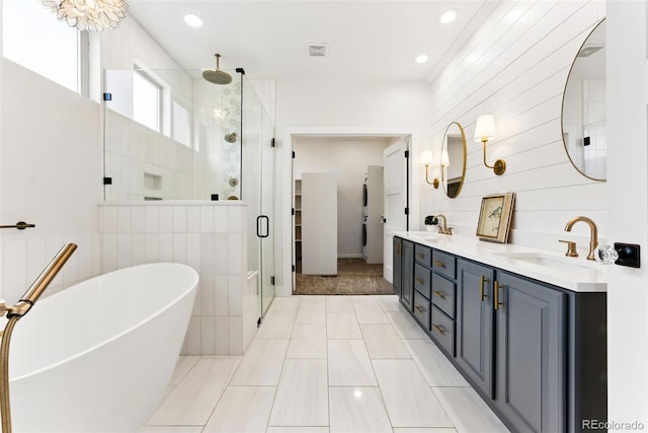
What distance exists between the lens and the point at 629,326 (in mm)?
689

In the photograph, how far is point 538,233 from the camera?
179 cm

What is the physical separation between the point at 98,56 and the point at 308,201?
3274 millimetres

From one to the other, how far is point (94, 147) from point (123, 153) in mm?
232

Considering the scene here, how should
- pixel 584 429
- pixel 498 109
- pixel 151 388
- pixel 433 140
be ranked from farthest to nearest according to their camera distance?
pixel 433 140 > pixel 498 109 > pixel 151 388 > pixel 584 429

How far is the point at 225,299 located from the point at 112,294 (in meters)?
0.70

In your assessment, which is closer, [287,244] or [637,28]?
[637,28]

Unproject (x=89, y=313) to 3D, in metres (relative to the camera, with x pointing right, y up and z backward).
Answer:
(-1.40, -0.58, -1.67)

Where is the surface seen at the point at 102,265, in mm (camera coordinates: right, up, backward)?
(-1678, -369, -2119)

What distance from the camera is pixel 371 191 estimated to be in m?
5.90

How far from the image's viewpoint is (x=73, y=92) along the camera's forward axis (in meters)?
1.90

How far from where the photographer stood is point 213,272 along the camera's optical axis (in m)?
2.10

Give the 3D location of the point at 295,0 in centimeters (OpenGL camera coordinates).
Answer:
(-24, 176, -228)

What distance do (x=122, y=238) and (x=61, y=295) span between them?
636 mm

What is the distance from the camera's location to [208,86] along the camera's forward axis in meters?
2.62

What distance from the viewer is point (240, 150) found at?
2.48m

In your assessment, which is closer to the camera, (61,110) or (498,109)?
(61,110)

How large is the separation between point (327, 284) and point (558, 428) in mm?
3287

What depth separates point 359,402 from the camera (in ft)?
5.20

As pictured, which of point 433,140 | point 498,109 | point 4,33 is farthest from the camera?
point 433,140

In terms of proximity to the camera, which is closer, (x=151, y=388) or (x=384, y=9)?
(x=151, y=388)

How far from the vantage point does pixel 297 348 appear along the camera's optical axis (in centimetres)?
221

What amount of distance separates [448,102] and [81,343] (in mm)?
3767
